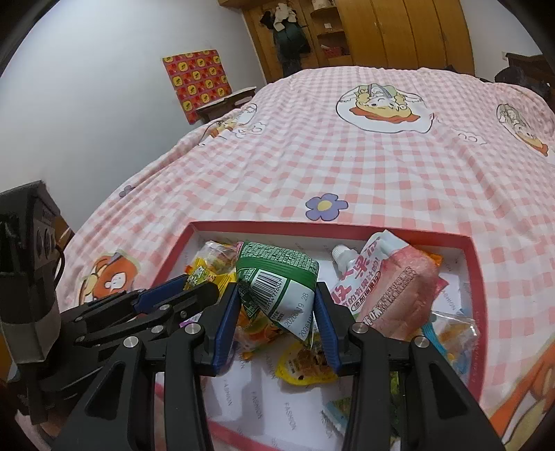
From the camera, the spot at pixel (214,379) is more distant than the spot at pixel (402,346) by 3.0 in.
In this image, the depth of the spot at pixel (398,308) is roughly 3.4 in.
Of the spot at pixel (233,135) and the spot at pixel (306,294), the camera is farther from the spot at pixel (233,135).
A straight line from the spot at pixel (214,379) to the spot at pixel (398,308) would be 5.9 in long.
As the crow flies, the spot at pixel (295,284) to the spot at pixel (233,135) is 21.8 in.
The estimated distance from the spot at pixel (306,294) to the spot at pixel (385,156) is 11.7 in.
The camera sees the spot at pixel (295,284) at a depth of 4.0 in.
